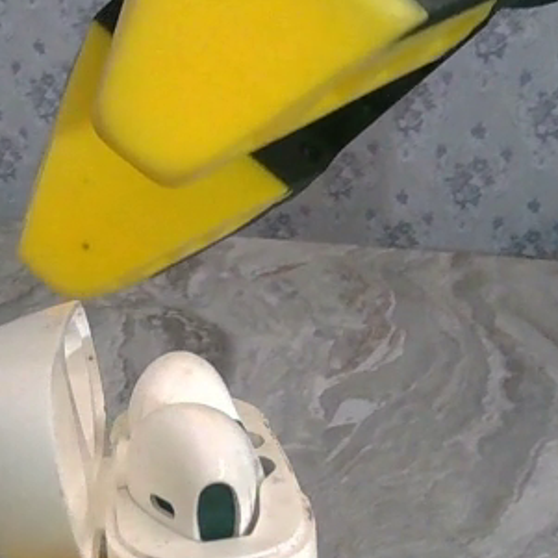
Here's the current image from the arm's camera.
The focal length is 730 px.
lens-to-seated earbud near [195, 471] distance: 65 mm
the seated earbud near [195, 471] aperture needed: 13 mm
